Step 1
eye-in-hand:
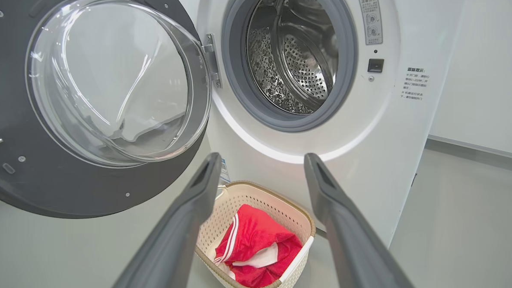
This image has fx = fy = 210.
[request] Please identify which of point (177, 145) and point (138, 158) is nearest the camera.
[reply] point (138, 158)
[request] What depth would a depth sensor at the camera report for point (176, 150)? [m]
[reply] 0.448 meters
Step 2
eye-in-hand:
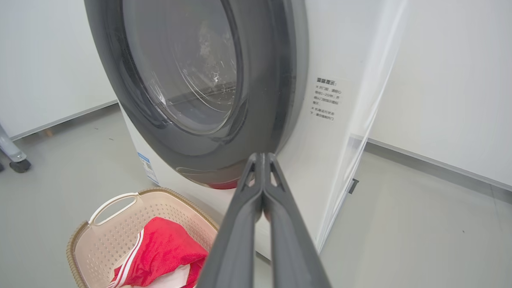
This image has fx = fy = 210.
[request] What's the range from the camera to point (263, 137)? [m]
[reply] 0.290 meters
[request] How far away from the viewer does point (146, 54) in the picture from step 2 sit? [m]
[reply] 0.412 meters
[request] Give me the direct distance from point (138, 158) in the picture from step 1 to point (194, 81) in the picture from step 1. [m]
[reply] 0.209 meters
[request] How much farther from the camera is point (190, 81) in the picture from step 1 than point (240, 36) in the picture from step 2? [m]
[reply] 0.222 meters
